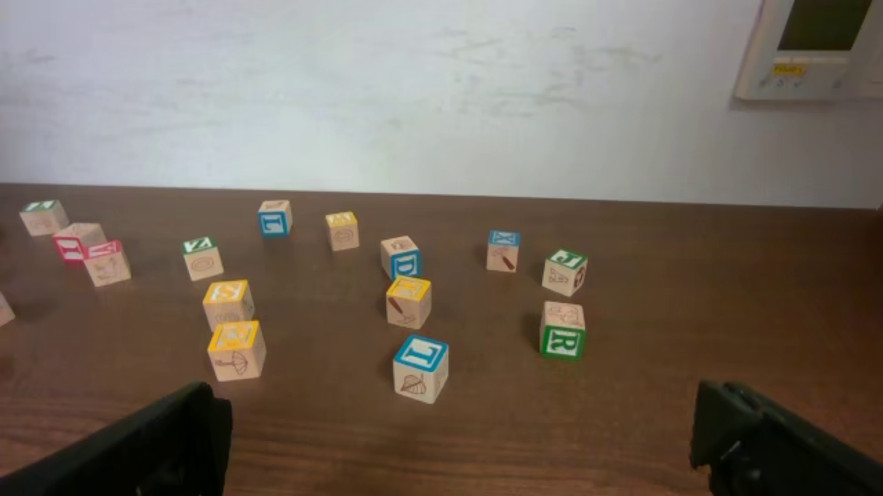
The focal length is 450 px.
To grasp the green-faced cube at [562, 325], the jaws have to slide right.
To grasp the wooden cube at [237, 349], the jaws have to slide left.
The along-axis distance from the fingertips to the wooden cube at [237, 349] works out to eighteen centimetres.
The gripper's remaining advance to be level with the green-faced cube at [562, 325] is twenty-one centimetres.
